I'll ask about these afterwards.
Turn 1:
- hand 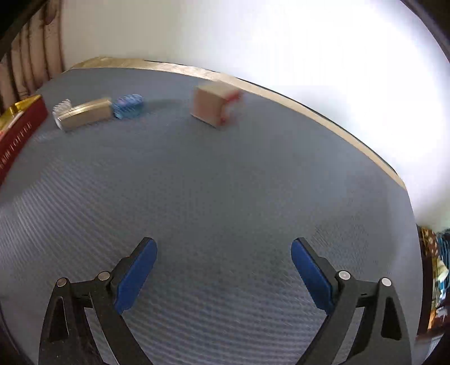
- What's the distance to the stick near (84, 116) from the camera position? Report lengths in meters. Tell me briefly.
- Around 0.178 m.
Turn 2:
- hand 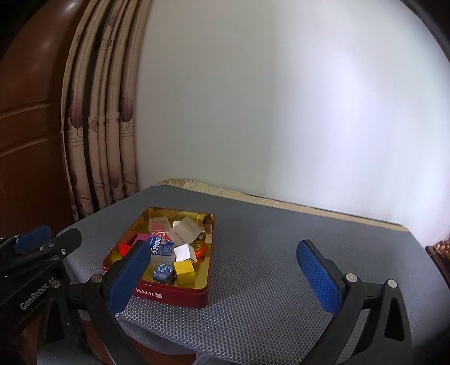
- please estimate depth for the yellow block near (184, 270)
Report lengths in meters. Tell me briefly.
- Its depth is about 0.273 m.
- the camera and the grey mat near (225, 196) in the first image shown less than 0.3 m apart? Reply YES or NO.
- YES.
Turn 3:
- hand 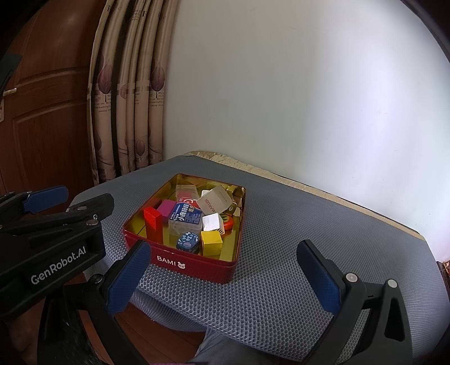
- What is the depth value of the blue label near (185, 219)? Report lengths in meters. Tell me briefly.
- Looks like 0.303 m.
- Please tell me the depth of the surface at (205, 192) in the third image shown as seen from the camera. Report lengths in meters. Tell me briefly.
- 0.422 m or so.
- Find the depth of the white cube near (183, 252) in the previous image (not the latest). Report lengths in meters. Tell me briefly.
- Around 0.305 m.
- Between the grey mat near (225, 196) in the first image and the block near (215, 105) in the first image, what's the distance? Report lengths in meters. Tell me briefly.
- That's roughly 0.116 m.
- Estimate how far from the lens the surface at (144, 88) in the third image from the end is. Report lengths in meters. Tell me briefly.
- Around 0.269 m.
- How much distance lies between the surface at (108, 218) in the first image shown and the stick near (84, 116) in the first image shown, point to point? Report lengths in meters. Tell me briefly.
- They're about 0.175 m apart.
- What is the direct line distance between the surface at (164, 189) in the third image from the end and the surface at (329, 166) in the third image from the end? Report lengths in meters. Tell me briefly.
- I'd say 0.229 m.
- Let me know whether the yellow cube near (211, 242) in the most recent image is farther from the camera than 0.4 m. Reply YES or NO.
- NO.
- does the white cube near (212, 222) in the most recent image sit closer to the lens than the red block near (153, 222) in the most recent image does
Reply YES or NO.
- NO.
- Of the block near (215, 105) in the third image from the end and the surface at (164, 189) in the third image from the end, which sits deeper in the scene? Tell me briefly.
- I'd go with the block near (215, 105) in the third image from the end.
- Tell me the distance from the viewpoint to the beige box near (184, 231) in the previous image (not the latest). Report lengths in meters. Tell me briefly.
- Roughly 0.324 m from the viewpoint.
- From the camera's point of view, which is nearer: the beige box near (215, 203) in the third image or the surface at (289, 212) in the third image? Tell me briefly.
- That would be the beige box near (215, 203) in the third image.
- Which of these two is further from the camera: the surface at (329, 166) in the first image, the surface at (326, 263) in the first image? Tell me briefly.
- It's the surface at (329, 166) in the first image.
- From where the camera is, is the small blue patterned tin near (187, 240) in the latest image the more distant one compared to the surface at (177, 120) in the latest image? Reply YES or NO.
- NO.
